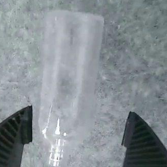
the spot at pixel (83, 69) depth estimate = 0.194 meters.
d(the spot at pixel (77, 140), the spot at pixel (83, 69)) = 0.061 meters.
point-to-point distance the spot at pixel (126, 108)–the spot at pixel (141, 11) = 0.073 meters.
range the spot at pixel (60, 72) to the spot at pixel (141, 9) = 0.082 meters.
